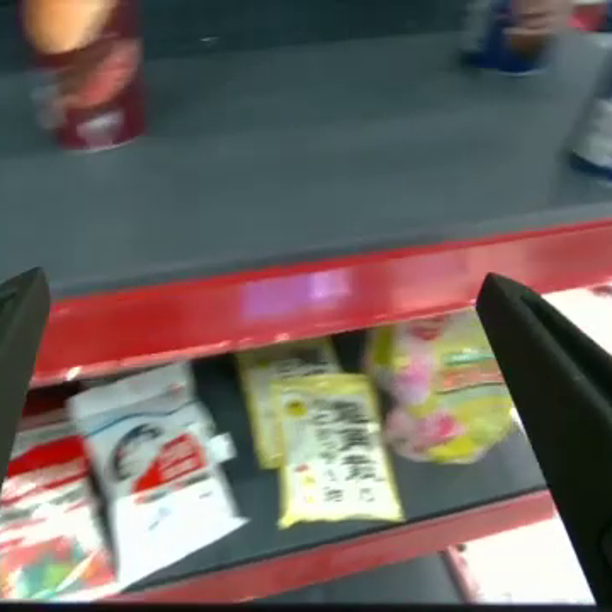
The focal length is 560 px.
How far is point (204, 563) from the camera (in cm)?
58.8
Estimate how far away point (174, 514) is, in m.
0.598
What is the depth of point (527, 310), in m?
0.113
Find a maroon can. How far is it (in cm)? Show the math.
Position in the image: (80, 31)
Edges: (43, 75), (140, 72)
Size in the image = √((140 − 43)² + (75 − 72)²) = 97 px
Real size ≈ 6.0 cm
Distance = focal length × real size ÷ size in the image = 560 × 6.0 ÷ 97 = 34.6 cm
